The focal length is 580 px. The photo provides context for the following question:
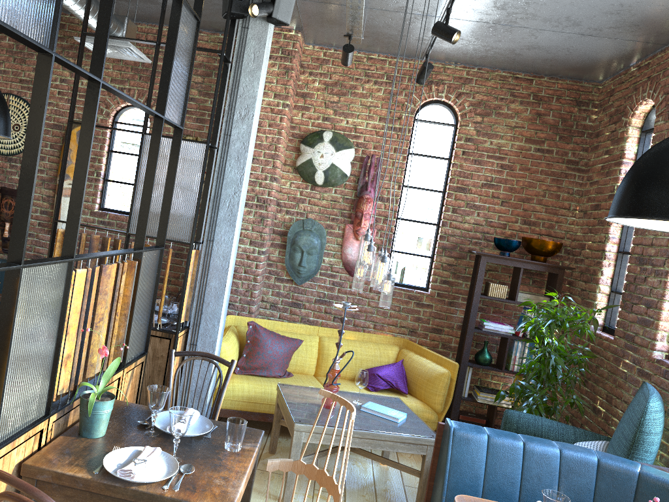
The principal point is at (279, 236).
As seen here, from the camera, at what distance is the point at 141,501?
1932 millimetres

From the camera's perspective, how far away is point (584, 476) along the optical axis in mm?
2720

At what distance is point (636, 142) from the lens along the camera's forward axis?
4.44m

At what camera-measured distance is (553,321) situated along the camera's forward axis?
13.0 feet

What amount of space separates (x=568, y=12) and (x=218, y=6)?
263 cm

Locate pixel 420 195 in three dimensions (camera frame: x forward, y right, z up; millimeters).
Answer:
(5426, 1324, 380)

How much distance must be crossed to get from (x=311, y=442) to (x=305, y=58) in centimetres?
349

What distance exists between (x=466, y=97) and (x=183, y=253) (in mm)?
3011

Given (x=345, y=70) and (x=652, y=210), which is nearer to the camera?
(x=652, y=210)

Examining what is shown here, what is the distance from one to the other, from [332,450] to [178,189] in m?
1.98

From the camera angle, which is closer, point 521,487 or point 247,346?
point 521,487

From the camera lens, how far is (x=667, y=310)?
3.57 metres

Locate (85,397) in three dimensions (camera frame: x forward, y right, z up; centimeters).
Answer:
(228, -76, -64)

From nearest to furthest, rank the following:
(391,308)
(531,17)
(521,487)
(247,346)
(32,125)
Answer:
1. (32,125)
2. (521,487)
3. (531,17)
4. (247,346)
5. (391,308)

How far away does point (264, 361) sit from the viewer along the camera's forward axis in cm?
464

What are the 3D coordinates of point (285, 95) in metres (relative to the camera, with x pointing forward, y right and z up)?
(5.07, 0.04, 1.23)

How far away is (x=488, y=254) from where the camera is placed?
4872 mm

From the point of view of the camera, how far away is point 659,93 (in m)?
4.04

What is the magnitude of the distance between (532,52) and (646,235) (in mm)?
1707

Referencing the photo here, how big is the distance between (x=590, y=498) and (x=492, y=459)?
460 mm

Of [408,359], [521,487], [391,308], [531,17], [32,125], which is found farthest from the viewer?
[391,308]

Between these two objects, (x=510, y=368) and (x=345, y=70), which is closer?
(x=510, y=368)

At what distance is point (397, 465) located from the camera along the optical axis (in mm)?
3685
